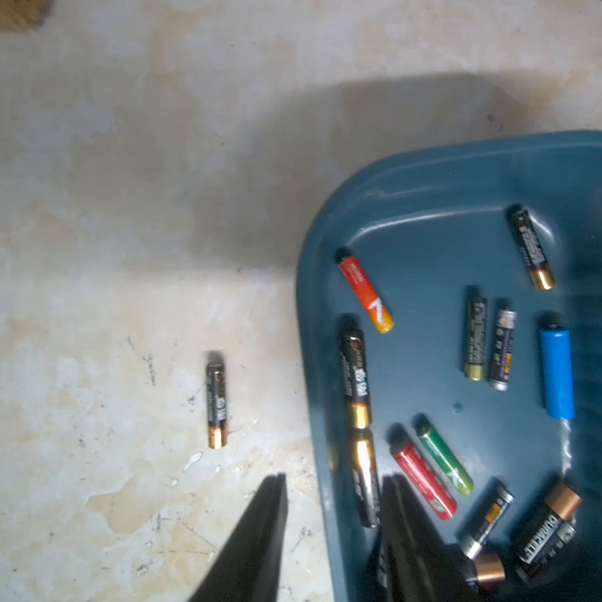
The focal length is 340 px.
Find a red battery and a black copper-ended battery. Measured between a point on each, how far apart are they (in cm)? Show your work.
Red battery: pixel (407, 456), depth ≈ 18.9 cm
Black copper-ended battery: pixel (350, 338), depth ≈ 18.3 cm
Offset in the image plane ≈ 7.0 cm
Depth offset = 18.9 - 18.3 = 0.6 cm
Distance = √(offset in the image plane² + depth offset²) = √(7.0² + 0.6²) = 7.0 cm
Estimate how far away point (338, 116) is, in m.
0.188
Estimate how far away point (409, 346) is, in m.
0.195
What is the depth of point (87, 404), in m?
0.189
